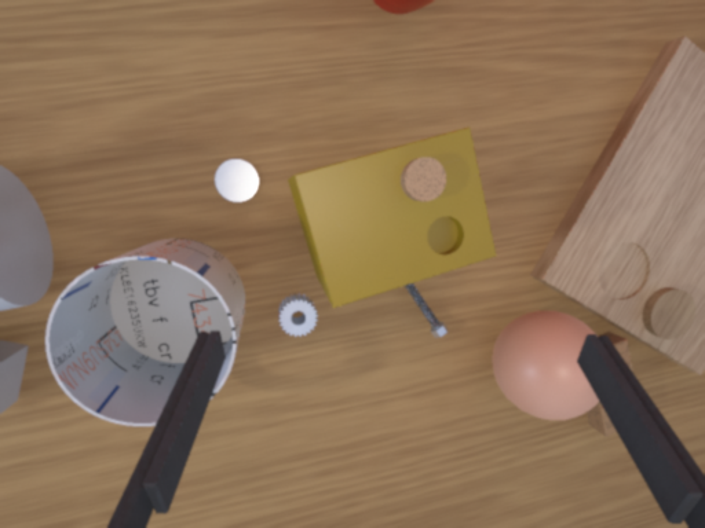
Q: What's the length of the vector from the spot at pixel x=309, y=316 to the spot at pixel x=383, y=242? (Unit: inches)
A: 3.2 in
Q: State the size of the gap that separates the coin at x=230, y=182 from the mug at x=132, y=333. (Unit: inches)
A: 1.2 in
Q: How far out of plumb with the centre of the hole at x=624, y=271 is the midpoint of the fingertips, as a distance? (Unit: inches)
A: 8.0 in
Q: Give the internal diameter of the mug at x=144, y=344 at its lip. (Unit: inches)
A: 2.9 in
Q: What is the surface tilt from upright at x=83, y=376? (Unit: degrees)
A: 0°
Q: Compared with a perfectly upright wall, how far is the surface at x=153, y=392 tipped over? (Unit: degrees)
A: 0°
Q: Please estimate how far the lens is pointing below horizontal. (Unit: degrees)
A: 76°
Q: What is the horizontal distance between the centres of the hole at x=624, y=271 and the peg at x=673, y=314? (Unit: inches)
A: 1.8 in
